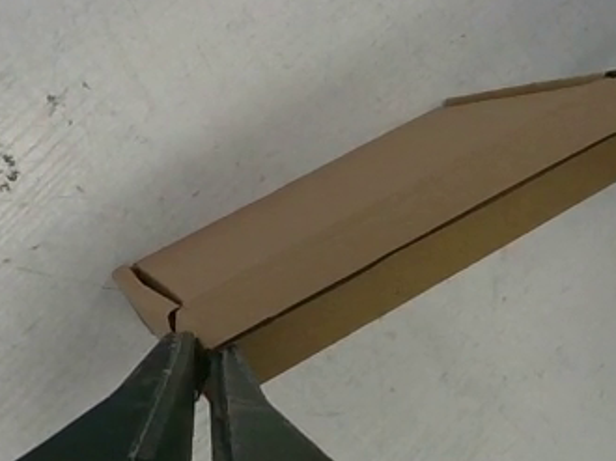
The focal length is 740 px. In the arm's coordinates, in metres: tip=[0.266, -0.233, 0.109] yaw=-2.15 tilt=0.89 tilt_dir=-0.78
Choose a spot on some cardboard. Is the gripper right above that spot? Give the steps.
Cardboard: pixel (290, 273)
Spot straight below the gripper: (146, 316)
Gap right in the picture ≈ 0.023 m
Gap up in the picture ≈ 0.016 m
Picture right, in the arm's axes = (cos(yaw), sin(yaw)) = (cos(-2.15), sin(-2.15)) = (-0.547, -0.837)
Picture up, in the arm's axes = (-sin(yaw), cos(yaw)) = (0.837, -0.547)
Move = gap right × picture right + gap up × picture up = 0.023 × (-0.547, -0.837) + 0.016 × (0.837, -0.547) = (0.001, -0.028) m
Target = tip + move = (0.266, -0.233) + (0.001, -0.028) = (0.267, -0.261) m
Length of the move = √(0.001² + (-0.028)²) = 0.028 m
Lined up (within 0.02 m)? 0.028 ≥ 0.02, so no
